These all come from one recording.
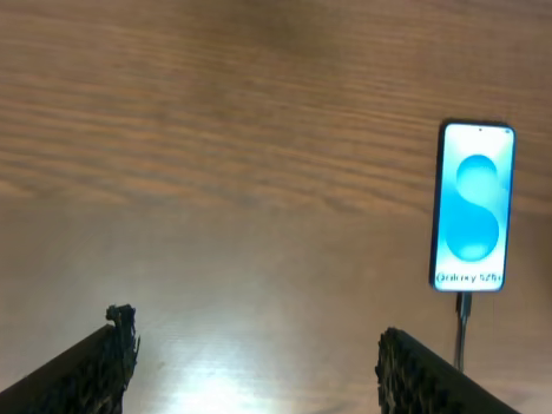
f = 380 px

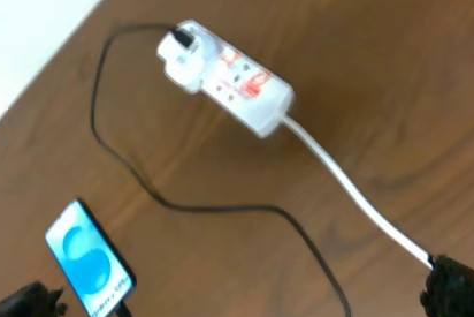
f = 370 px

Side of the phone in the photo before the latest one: right.
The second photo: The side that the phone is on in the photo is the left.
